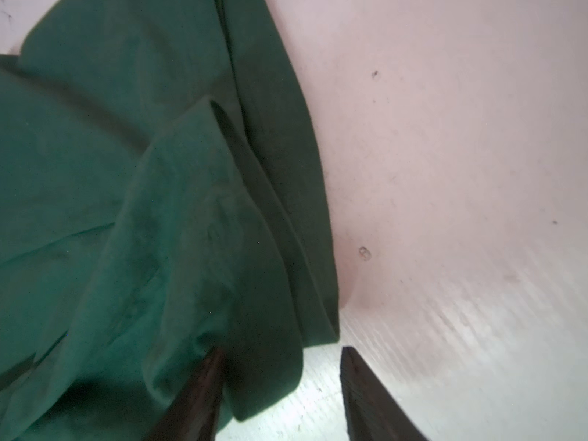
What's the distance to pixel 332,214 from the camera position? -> Around 11.6 cm
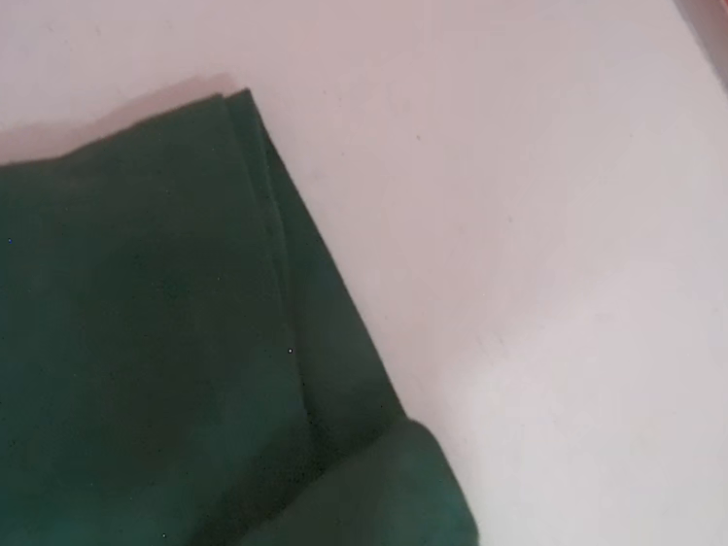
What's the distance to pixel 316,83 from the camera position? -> Around 17.5 cm
